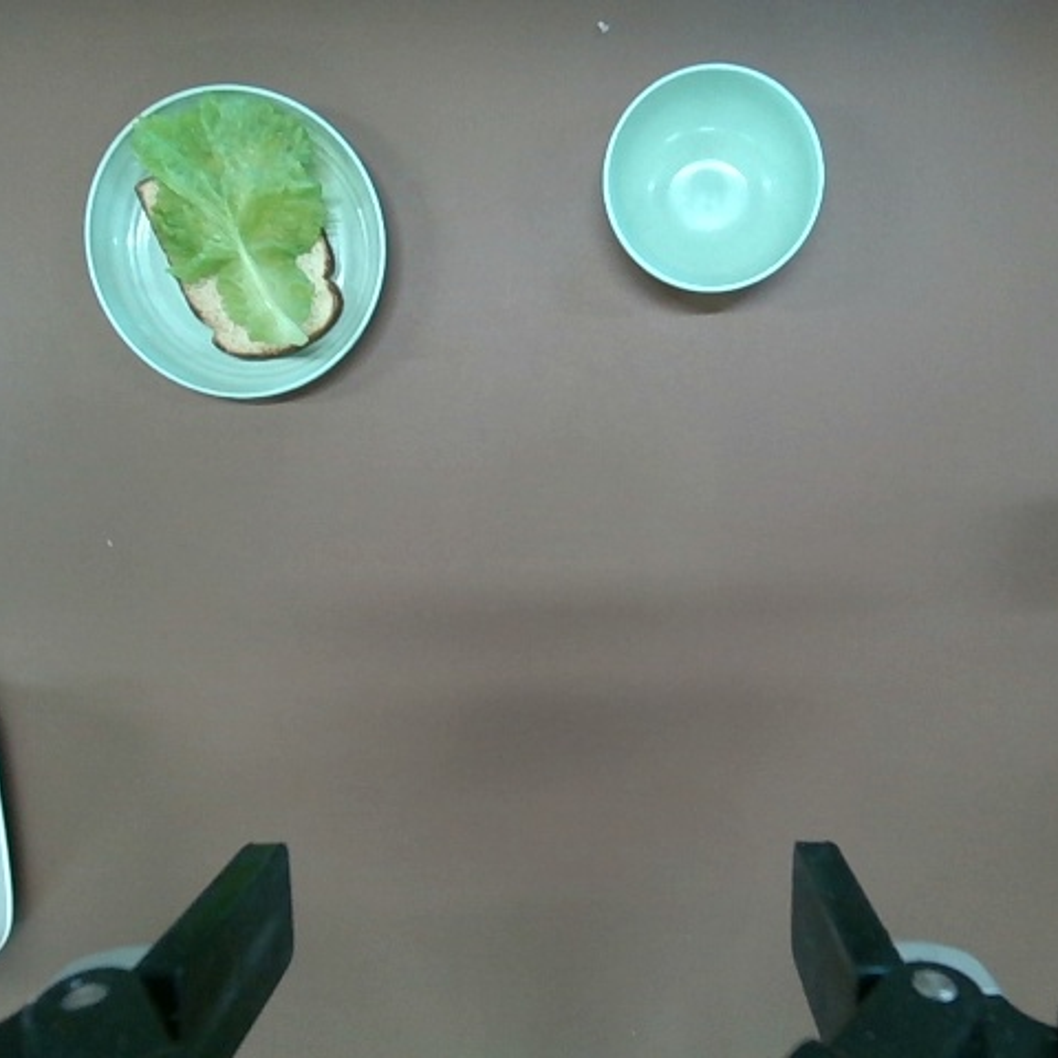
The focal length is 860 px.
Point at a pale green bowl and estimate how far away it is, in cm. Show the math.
Position in the image: (715, 159)
Edges: (715, 65), (715, 292)
Span in pixels = 292 − 65 = 227 px
Physical span ≈ 13.4 cm
Distance = focal length × physical span / span in pixels = 860 × 13.4 / 227 = 50.8 cm
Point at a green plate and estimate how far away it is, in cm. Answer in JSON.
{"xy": [142, 303], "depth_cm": 57.4}
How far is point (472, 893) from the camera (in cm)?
64.7
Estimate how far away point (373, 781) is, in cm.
63.6
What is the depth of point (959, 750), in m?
0.625
